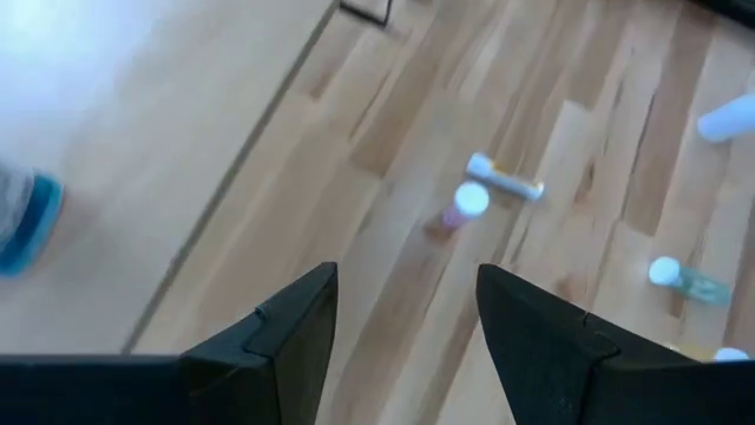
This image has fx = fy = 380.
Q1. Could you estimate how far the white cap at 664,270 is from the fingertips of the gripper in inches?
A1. Approx. 13.9 inches

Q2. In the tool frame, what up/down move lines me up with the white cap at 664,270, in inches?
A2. Down by 4.4 inches

